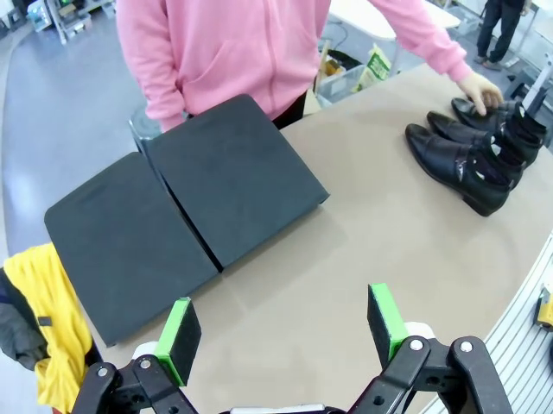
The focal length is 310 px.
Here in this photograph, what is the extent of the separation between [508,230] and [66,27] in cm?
446.4

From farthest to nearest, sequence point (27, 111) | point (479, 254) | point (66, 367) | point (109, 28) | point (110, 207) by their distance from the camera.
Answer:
1. point (109, 28)
2. point (27, 111)
3. point (66, 367)
4. point (479, 254)
5. point (110, 207)

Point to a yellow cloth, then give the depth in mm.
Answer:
(43, 302), 662 mm

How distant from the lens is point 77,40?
2780 mm

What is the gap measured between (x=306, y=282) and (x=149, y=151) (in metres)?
0.347

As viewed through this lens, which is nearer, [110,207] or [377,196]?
[110,207]

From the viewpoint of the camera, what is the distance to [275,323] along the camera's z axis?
48.1cm

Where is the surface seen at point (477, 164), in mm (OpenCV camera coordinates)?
(402, -97, 536)

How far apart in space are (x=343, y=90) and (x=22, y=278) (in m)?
2.058

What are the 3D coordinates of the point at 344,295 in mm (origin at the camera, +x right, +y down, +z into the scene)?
(112, 139, 504)

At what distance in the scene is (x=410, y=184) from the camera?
61.0cm

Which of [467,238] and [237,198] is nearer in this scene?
[237,198]

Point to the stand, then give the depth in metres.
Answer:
(234, 177), 0.508 metres

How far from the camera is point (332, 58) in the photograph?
1.933m

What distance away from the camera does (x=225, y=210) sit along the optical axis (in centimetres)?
48.9

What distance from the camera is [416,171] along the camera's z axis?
2.055ft

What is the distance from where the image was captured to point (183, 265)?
453 mm

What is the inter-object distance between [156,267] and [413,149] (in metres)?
0.564

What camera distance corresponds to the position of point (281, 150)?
0.535 metres
